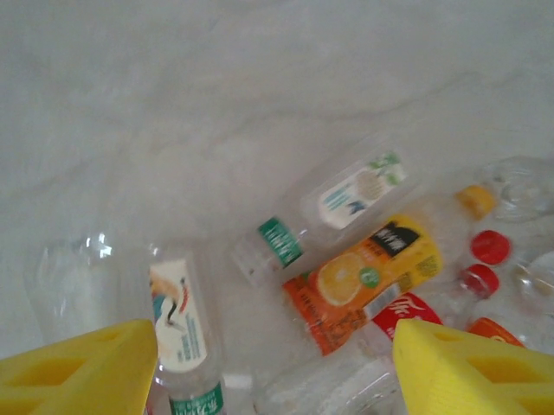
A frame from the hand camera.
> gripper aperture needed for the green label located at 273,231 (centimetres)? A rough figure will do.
around 2 cm
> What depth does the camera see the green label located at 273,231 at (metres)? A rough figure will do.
around 0.26 m
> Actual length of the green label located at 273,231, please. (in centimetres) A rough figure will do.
around 4 cm
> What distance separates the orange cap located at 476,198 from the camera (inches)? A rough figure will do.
around 12 in
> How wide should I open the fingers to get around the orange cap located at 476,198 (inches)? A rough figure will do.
around 1 in
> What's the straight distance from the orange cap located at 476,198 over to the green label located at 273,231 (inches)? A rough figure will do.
around 7 in
